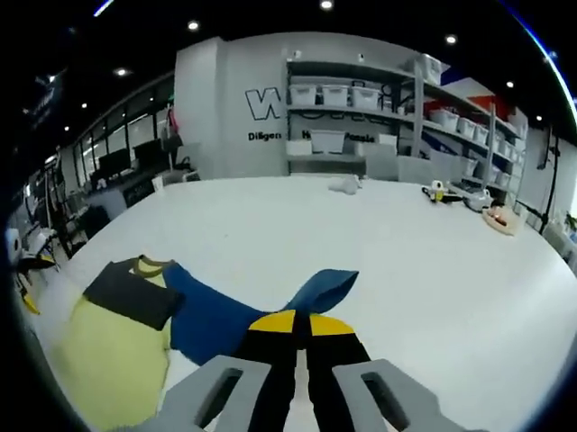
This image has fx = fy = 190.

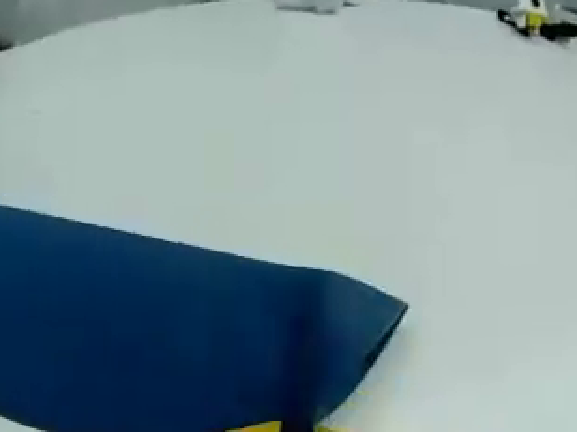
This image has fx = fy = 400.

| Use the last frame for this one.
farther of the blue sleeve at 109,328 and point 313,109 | Point 313,109 |
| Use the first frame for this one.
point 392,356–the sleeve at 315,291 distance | 0.20m |
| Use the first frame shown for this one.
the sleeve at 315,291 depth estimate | 0.12m |
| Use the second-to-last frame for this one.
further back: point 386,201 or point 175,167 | Point 175,167 |
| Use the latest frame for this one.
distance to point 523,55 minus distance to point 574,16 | -0.13m |
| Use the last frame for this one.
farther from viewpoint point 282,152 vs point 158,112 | Point 158,112 |
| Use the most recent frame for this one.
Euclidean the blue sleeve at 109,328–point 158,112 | 0.23m |
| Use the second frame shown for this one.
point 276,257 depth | 0.19m |
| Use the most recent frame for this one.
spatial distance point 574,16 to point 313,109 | 0.79m |
